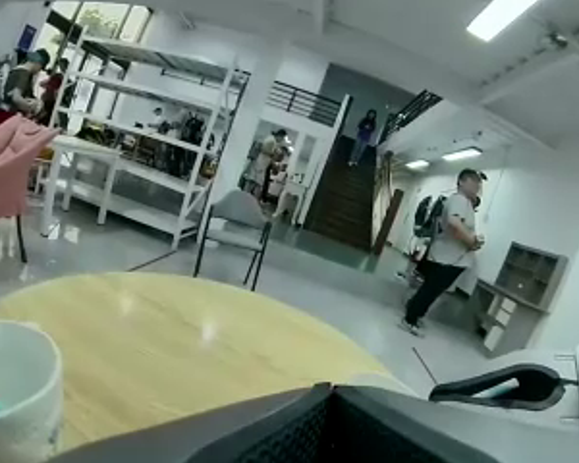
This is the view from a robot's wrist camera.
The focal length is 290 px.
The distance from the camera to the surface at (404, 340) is 2.49 m.
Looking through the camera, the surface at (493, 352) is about 2.50 m away.
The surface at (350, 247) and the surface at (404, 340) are 2.03 m apart.
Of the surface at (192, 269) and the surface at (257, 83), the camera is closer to the surface at (192, 269).
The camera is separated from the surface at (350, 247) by 4.36 m.
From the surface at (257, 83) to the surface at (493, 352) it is 3.92 m.
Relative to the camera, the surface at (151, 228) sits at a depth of 3.21 m.
